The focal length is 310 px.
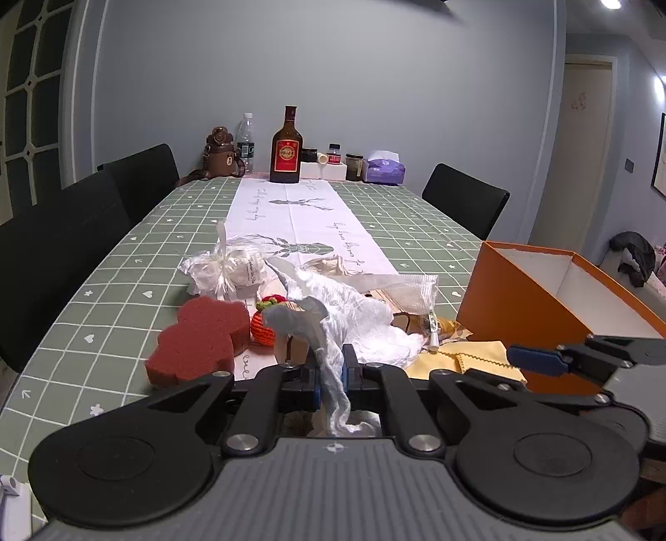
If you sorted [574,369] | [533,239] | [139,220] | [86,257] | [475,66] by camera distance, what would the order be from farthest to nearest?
[533,239]
[475,66]
[139,220]
[86,257]
[574,369]

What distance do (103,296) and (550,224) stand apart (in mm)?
2985

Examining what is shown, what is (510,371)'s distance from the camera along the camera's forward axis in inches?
8.78

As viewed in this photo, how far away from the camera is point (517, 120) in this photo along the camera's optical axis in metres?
1.155

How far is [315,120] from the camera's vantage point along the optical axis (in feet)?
3.378

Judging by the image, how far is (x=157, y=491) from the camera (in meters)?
0.040

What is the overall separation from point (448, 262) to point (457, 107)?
3.020 ft

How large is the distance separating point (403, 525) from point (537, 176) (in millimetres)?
1755

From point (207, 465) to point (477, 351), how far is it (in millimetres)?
255

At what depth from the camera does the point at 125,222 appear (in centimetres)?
51.5

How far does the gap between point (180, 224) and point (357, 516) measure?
24.91 inches

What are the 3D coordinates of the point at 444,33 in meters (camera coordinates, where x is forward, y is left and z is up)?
(0.916, -0.449, 0.997)

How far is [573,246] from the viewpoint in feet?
6.460

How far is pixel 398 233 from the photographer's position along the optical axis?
0.666 metres

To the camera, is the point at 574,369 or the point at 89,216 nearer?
the point at 574,369

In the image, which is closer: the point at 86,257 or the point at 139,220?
the point at 86,257

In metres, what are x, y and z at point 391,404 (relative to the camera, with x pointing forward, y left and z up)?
(0.078, -0.015, -0.034)

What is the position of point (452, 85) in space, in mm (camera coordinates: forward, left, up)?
(1041, -490, 796)

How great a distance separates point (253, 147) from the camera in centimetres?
101.6

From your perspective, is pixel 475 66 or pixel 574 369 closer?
pixel 574 369

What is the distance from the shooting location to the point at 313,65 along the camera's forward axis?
3.031 feet

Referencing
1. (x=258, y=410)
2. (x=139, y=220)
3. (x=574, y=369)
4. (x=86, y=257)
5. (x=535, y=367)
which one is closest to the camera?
(x=258, y=410)

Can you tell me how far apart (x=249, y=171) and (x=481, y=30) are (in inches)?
46.59
